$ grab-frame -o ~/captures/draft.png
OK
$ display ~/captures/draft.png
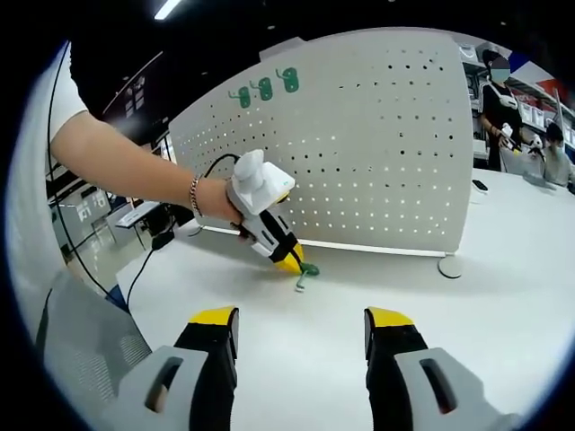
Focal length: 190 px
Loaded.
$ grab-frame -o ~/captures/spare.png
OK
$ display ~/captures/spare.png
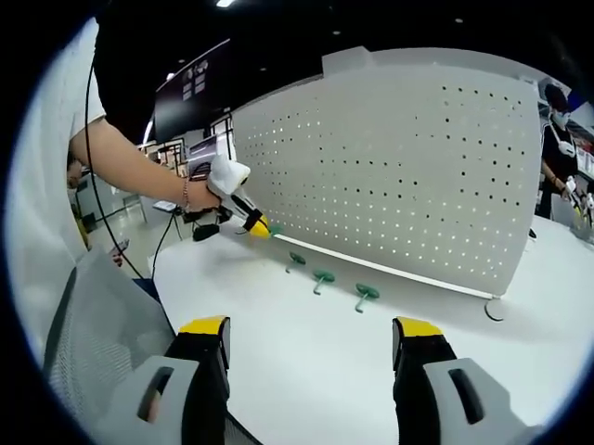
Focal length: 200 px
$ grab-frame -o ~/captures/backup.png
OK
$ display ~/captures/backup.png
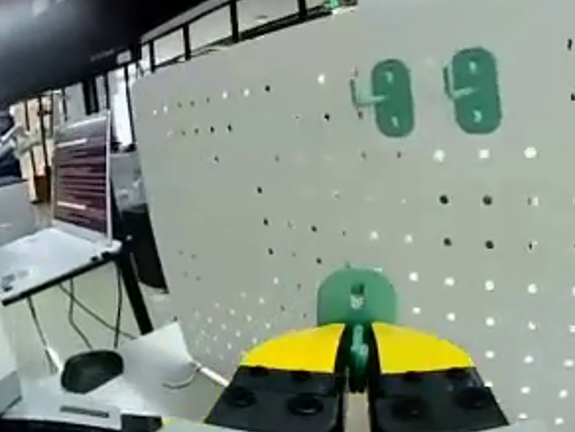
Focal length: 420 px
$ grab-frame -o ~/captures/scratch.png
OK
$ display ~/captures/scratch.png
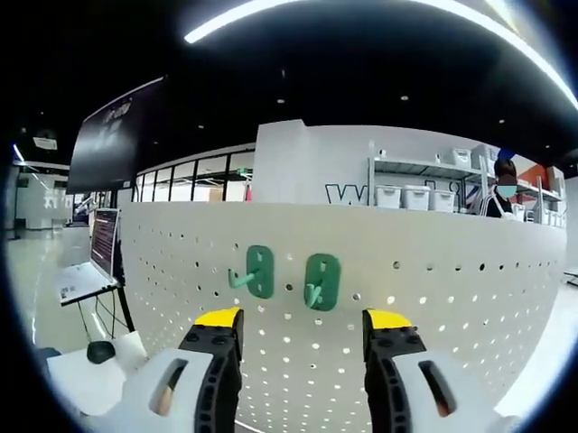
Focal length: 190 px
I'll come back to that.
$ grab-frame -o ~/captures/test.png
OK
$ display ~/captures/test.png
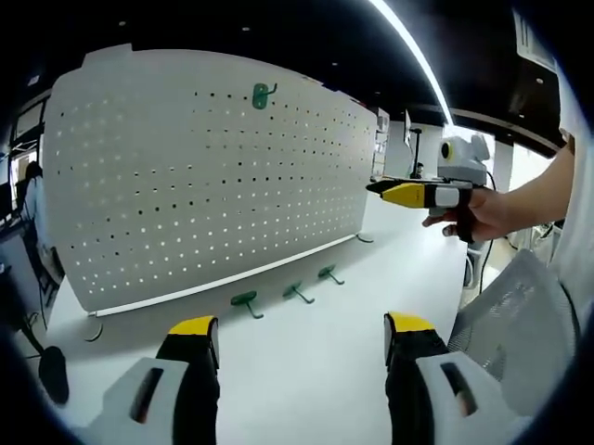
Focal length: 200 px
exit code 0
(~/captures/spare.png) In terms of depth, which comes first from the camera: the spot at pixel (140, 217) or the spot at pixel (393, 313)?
The spot at pixel (393, 313) is closer.

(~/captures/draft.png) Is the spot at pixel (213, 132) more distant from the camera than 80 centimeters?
No.

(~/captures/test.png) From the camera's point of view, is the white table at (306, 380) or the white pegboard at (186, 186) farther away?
The white pegboard.

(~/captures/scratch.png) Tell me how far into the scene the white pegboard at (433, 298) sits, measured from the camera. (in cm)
About 10.8 centimeters.

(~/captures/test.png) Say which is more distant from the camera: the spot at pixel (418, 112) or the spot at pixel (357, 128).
The spot at pixel (418, 112) is deeper.

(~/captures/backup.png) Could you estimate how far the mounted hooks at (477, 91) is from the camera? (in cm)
It's about 19.1 centimeters away.

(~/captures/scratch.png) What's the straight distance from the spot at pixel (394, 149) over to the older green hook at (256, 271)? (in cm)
~269.4 centimeters

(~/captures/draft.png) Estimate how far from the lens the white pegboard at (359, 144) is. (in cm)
Looks like 25.7 centimeters.

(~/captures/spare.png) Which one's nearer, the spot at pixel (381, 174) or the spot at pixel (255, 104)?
Pretty sure it's the spot at pixel (381, 174).

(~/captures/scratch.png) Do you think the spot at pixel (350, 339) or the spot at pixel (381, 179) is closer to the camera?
The spot at pixel (350, 339) is the nearer one.

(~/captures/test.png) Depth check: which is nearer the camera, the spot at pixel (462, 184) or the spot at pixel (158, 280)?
the spot at pixel (462, 184)

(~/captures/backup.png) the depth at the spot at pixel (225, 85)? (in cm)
Close to 32.7 centimeters.

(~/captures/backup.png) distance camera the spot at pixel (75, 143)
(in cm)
About 82.5 centimeters from the camera.

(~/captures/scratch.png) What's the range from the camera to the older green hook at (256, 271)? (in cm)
I'd estimate 15.0 centimeters.

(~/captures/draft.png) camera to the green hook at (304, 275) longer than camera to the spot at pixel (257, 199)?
Yes.

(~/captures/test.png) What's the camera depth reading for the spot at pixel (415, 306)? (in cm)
It's 29.5 centimeters away.

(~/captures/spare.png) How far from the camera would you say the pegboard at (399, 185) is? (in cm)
It's 29.0 centimeters away.

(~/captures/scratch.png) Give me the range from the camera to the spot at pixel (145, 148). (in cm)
It's about 318.9 centimeters away.

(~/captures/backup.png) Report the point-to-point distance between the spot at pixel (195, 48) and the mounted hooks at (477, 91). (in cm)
About 515.5 centimeters.

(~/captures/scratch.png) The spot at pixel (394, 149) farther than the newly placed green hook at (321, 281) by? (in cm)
212.1 centimeters.

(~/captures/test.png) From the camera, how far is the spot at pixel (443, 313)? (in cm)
The depth is 26.8 centimeters.

